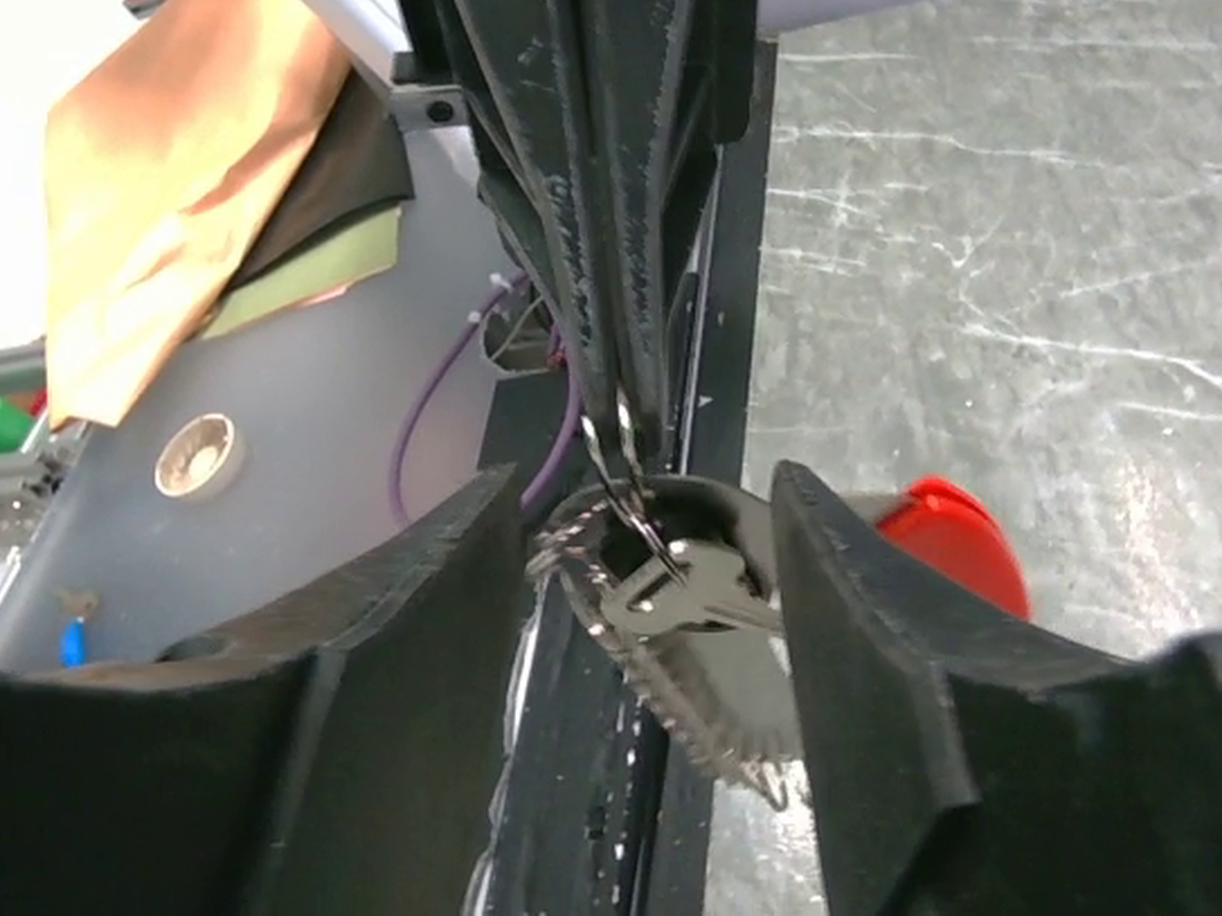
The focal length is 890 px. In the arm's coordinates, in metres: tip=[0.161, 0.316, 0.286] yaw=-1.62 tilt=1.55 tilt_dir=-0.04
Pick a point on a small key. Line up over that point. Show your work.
Small key: at (647, 602)
Going straight down, the gripper lands at: (644, 481)
Gap right in the picture ≈ -0.007 m
Gap up in the picture ≈ -0.012 m
Picture right, in the arm's axes = (cos(yaw), sin(yaw)) = (cos(-1.62), sin(-1.62)) = (-0.049, -0.999)
Picture up, in the arm's axes = (-sin(yaw), cos(yaw)) = (0.999, -0.049)
Move = gap right * picture right + gap up * picture up = -0.007 * (-0.049, -0.999) + (-0.012) * (0.999, -0.049) = (-0.012, 0.008) m
Target = tip + move = (0.161, 0.316) + (-0.012, 0.008) = (0.149, 0.324) m
Length of the move = sqrt((-0.012)^2 + 0.008^2) = 0.014 m
Lined up to begin with (within 0.02 m)? 0.014 < 0.02, so yes
